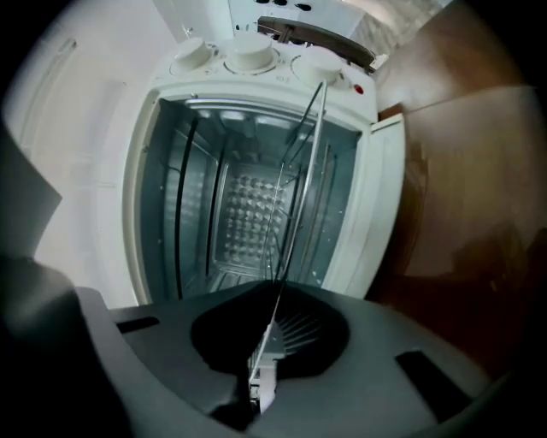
How far is the point at <270, 107> from where the picture was taken? Give it in m. Roughly is fine. Just the number.
0.11
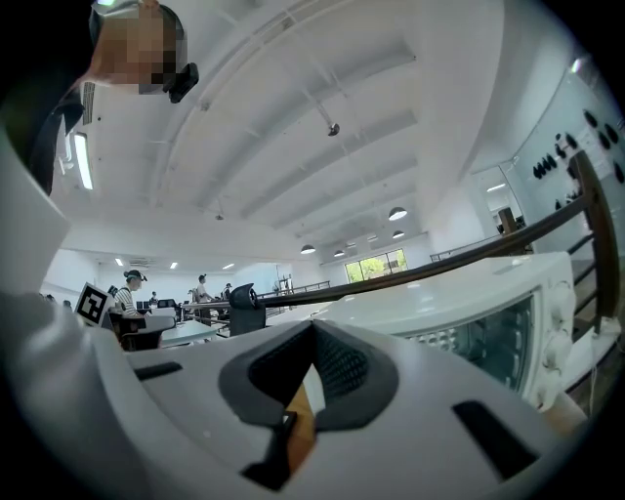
How far is the point at <261, 119> from where the picture was taken? Give it in m. Roughly is fine. Just the number.
1.95
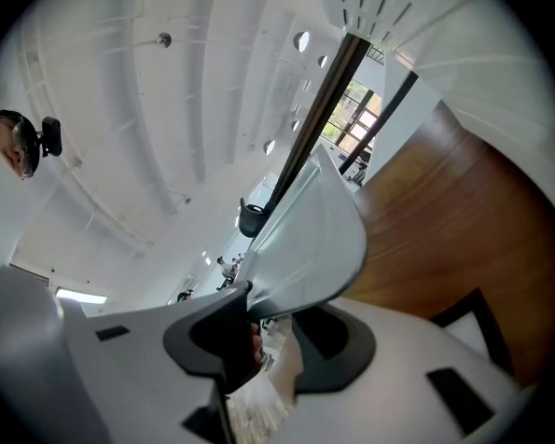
How far is the point at <179, 199> from where the picture was taken? Give it in m. Roughly is fine. Just the number.
3.56
